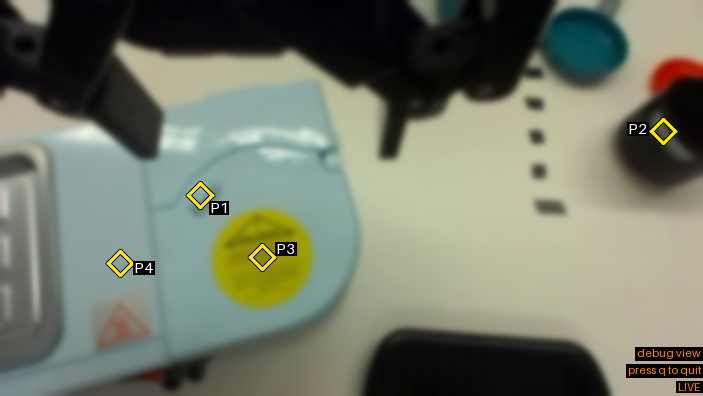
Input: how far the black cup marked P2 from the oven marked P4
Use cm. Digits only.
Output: 55.8
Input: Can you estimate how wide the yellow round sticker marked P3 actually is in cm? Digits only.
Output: 6.4
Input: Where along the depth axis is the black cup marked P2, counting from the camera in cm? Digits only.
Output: 46.2
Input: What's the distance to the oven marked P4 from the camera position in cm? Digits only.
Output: 26.2
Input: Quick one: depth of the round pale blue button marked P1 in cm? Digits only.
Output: 27.2
